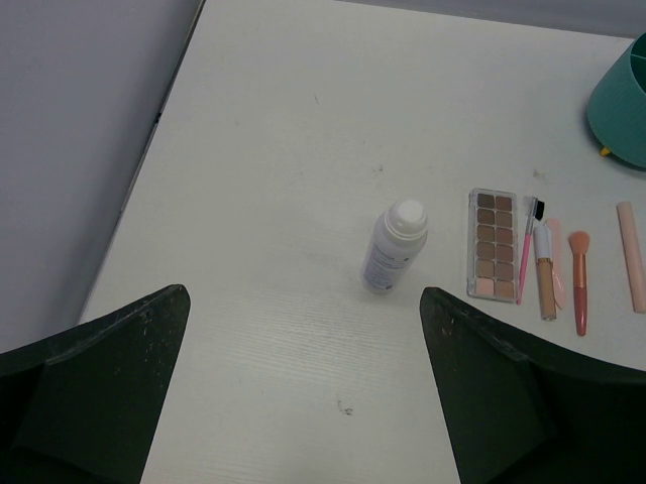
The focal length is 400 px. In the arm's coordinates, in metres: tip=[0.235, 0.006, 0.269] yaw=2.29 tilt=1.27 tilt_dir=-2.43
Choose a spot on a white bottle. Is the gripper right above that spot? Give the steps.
White bottle: at (398, 241)
Where the gripper would land: (311, 366)
Error right in the image: about 0.064 m
Error up in the image: about 0.075 m
Image right, in the arm's axes = (cos(yaw), sin(yaw)) = (cos(2.29), sin(2.29)) = (-0.659, 0.752)
Image up, in the arm's axes = (-sin(yaw), cos(yaw)) = (-0.752, -0.659)
Move = error right * image right + error up * image up = 0.064 * (-0.659, 0.752) + 0.075 * (-0.752, -0.659) = (-0.099, -0.001) m
Target = tip + move = (0.235, 0.006) + (-0.099, -0.001) = (0.136, 0.005) m
Distance to move = sqrt((-0.099)^2 + (-0.001)^2) = 0.099 m
Lined up (within 0.02 m)? 0.099 >= 0.02, so no
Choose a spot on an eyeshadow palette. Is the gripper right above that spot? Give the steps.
Eyeshadow palette: at (492, 279)
Where the gripper would land: (311, 366)
Error right in the image: about 0.195 m
Error up in the image: about 0.090 m
Image right, in the arm's axes = (cos(yaw), sin(yaw)) = (cos(2.29), sin(2.29)) = (-0.659, 0.752)
Image up, in the arm's axes = (-sin(yaw), cos(yaw)) = (-0.752, -0.659)
Move = error right * image right + error up * image up = 0.195 * (-0.659, 0.752) + 0.090 * (-0.752, -0.659) = (-0.196, 0.087) m
Target = tip + move = (0.235, 0.006) + (-0.196, 0.087) = (0.039, 0.093) m
Distance to move = sqrt((-0.196)^2 + 0.087^2) = 0.214 m
Lined up (within 0.02 m)? 0.214 >= 0.02, so no
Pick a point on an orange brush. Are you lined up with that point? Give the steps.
Orange brush: at (579, 239)
Where the gripper would land: (311, 366)
Error right in the image: about 0.300 m
Error up in the image: about 0.136 m
Image right, in the arm's axes = (cos(yaw), sin(yaw)) = (cos(2.29), sin(2.29)) = (-0.659, 0.752)
Image up, in the arm's axes = (-sin(yaw), cos(yaw)) = (-0.752, -0.659)
Move = error right * image right + error up * image up = 0.300 * (-0.659, 0.752) + 0.136 * (-0.752, -0.659) = (-0.300, 0.136) m
Target = tip + move = (0.235, 0.006) + (-0.300, 0.136) = (-0.065, 0.142) m
Distance to move = sqrt((-0.300)^2 + 0.136^2) = 0.329 m
Lined up (within 0.02 m)? 0.329 >= 0.02, so no
